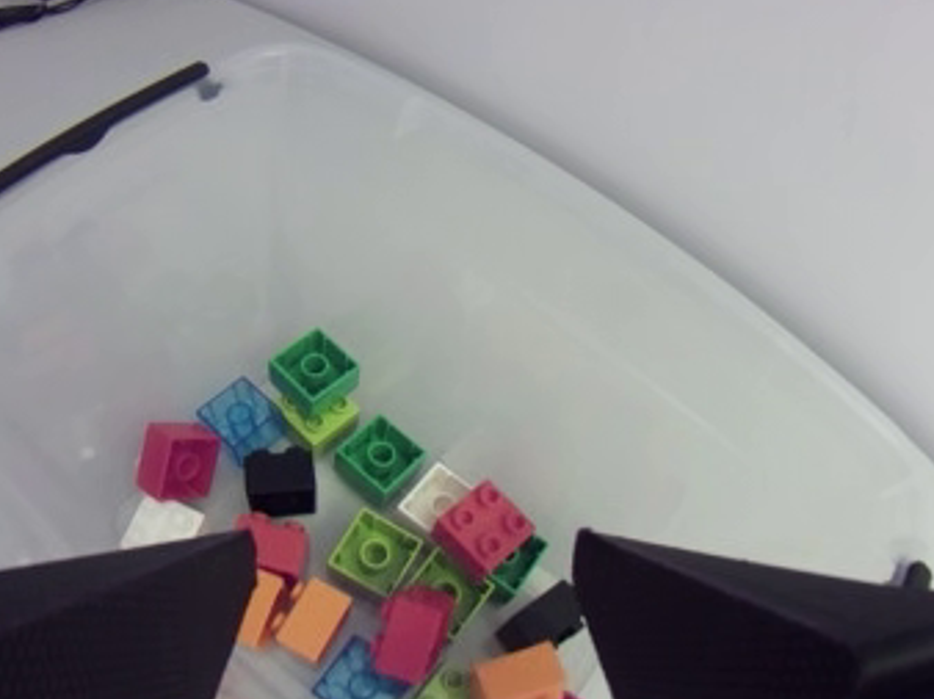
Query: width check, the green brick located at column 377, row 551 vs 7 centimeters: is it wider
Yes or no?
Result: No
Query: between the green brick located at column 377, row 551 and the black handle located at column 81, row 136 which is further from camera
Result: It's the green brick.
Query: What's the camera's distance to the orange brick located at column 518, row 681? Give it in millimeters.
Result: 221 millimeters from the camera.
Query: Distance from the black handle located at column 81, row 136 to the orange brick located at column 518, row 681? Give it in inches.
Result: Roughly 9.7 inches in a straight line.
